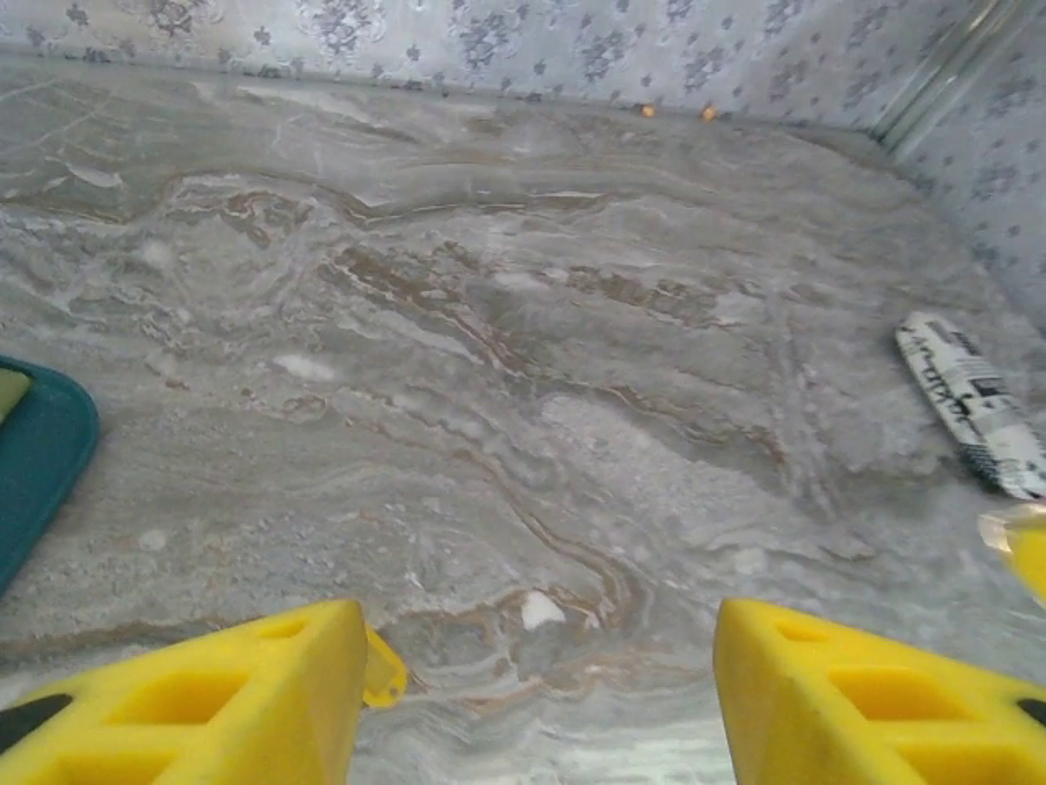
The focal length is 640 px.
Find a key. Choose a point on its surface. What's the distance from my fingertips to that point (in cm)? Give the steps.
Where the fingertips would meet: at (540, 635), depth ~ 9.3 cm
Key: at (383, 671), depth ~ 26.6 cm
Forward = object depth - fingertip depth = 26.6 - 9.3 = 17.3 cm
Right of the fingertips ~ -6.3 cm
Down from the fingertips ~ 8.1 cm
Straight-line distance = sqrt(forward**2 + right**2 + down**2) = sqrt(17.3**2 + (-6.3)**2 + 8.1**2) = 20.1 cm
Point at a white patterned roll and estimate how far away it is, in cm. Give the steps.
Position in the image: (973, 406)
Edge pixels: (944, 427), (1008, 387)
Apparent size = sqrt((1008 - 944)**2 + (427 - 387)**2) = 75 px
Physical size ~ 5.5 cm
Depth = focal length * physical size / apparent size = 640 * 5.5 / 75 = 46.9 cm
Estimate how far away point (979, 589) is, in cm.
40.8
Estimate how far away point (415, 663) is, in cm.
28.5
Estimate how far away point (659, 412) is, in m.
0.409
